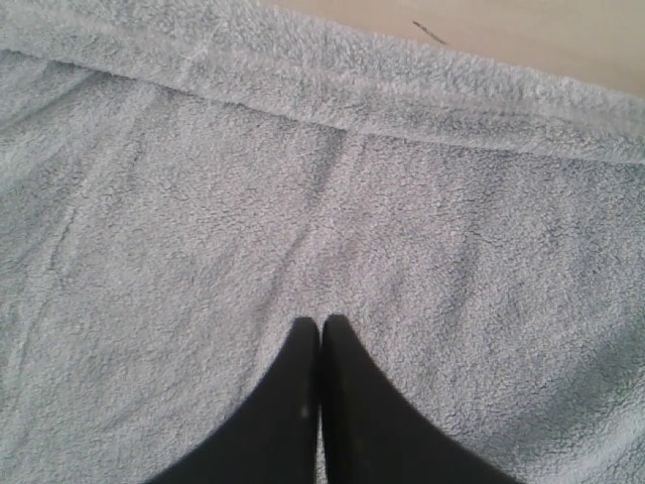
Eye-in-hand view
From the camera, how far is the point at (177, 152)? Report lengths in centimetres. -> 22 cm
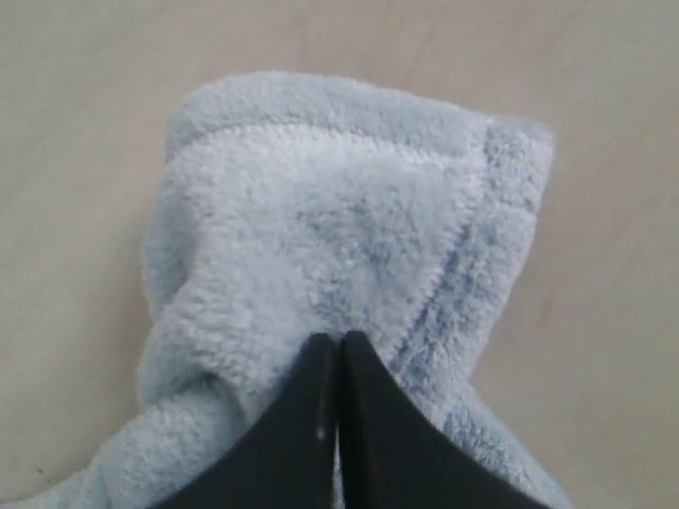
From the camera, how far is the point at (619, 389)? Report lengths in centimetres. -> 13 cm
